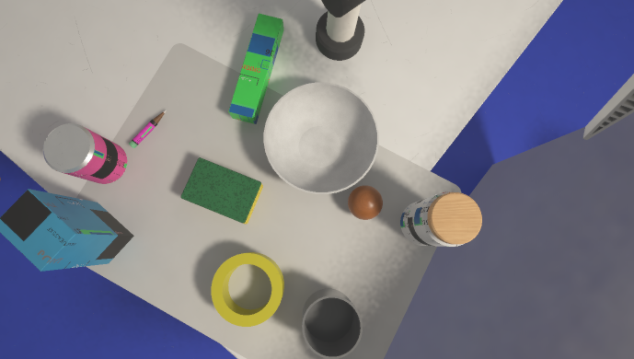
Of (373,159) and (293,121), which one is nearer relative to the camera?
(373,159)

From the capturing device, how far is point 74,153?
521mm

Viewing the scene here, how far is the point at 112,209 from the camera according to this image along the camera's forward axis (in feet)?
2.03

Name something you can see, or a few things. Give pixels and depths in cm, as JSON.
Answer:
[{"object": "jar", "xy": [442, 220], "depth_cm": 48.7}, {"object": "sponge", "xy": [222, 191], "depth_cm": 59.5}, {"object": "box", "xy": [257, 69], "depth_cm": 63.2}]

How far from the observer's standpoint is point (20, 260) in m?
1.46

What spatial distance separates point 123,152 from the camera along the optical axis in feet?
2.04

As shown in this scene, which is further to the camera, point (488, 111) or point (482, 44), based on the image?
point (488, 111)

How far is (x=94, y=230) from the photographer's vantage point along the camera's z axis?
1.653 ft

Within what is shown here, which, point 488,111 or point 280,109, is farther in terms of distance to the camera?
point 488,111

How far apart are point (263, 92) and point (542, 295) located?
0.65m

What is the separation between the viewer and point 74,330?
142.3 cm

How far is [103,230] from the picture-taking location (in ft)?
1.74

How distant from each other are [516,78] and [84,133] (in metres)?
1.71

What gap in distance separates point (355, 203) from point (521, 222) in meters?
0.65

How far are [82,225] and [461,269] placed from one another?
1000mm

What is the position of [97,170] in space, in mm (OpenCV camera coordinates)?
(-336, -13, 555)

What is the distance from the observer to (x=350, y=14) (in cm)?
56.9

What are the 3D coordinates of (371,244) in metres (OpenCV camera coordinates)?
(0.092, 0.110, 0.624)
